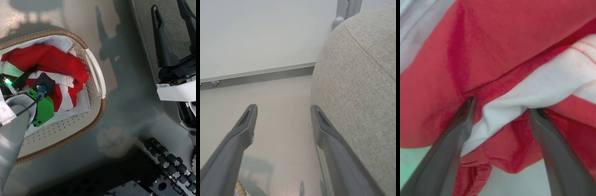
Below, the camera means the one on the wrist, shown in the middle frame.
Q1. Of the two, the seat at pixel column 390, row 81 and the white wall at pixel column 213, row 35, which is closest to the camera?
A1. the seat

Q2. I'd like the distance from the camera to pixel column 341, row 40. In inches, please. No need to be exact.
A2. 8 inches

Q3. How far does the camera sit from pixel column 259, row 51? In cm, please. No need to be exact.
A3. 52 centimetres

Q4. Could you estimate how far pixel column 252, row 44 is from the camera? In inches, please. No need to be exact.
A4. 20 inches

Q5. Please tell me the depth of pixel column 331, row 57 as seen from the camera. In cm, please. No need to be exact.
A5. 20 centimetres

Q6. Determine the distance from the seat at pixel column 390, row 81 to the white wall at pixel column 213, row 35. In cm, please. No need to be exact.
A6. 55 centimetres

